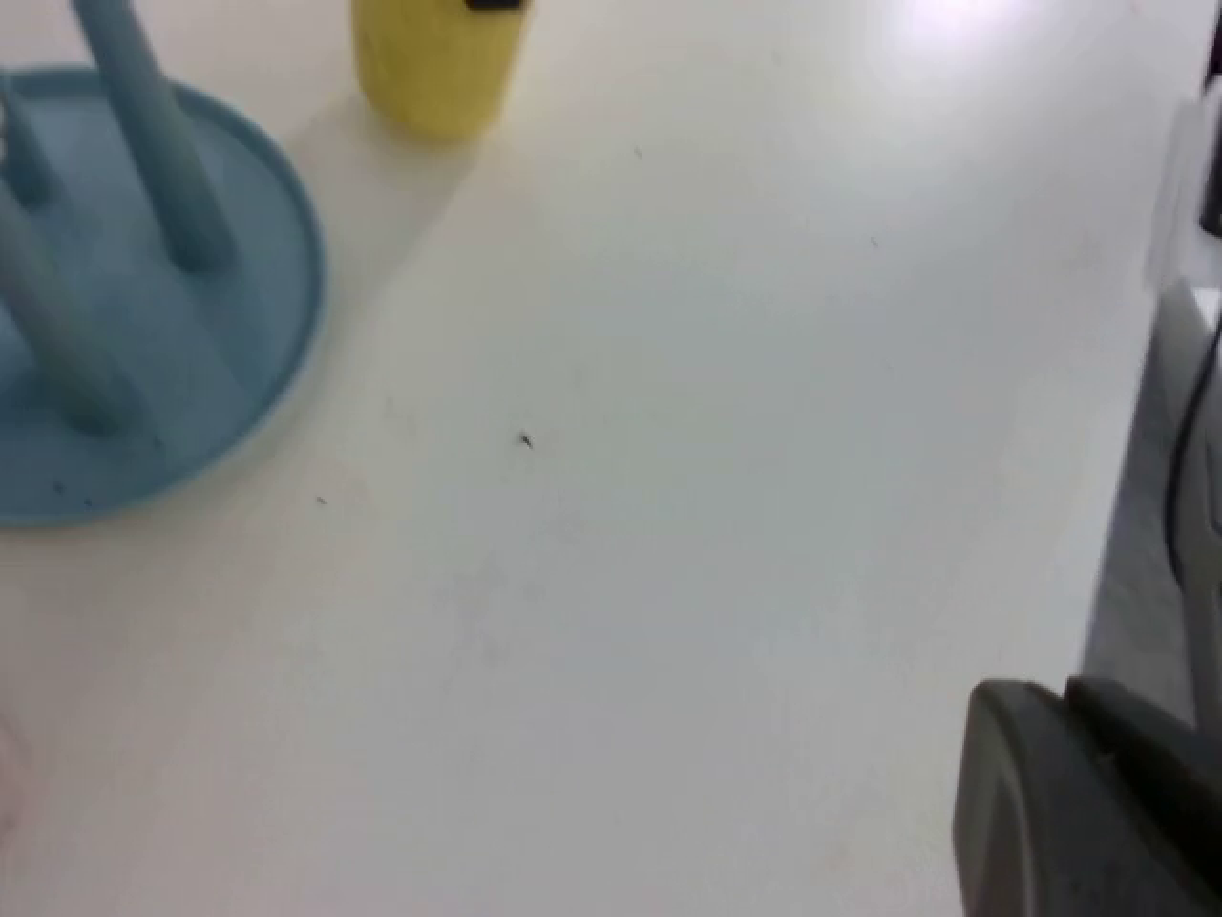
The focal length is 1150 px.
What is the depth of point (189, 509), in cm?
39.9
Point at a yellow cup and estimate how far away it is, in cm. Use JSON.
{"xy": [434, 58], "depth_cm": 42.6}
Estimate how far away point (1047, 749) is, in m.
0.094
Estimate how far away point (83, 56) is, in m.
0.475
